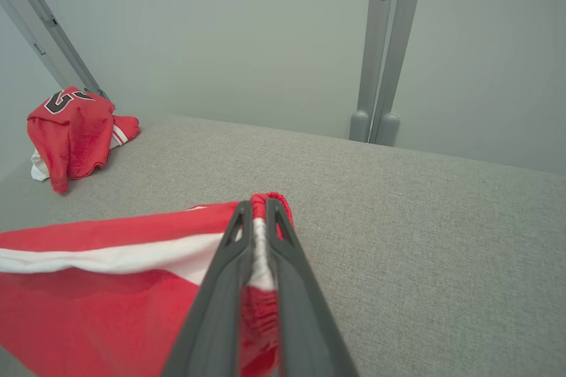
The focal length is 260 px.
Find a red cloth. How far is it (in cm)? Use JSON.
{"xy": [72, 121], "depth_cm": 39.8}
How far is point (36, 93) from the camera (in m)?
0.80
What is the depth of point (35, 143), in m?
0.40
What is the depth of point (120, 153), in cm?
44.1
